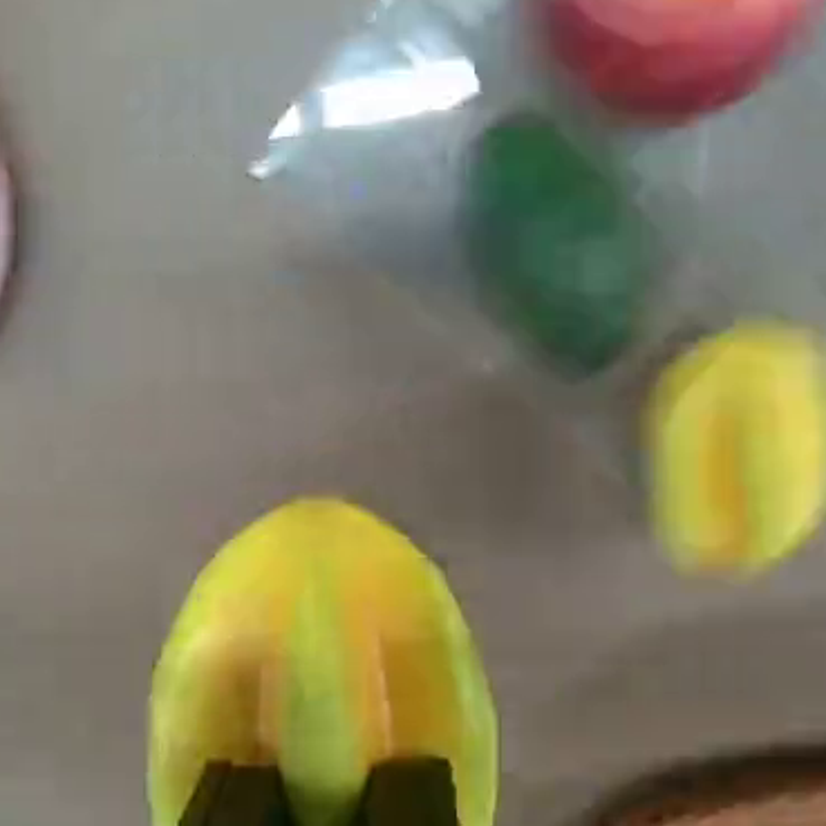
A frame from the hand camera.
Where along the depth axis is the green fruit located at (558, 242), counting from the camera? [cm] 30 centimeters.
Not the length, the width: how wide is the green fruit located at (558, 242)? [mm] 60 millimeters.
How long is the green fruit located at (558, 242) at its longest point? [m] 0.08 meters.
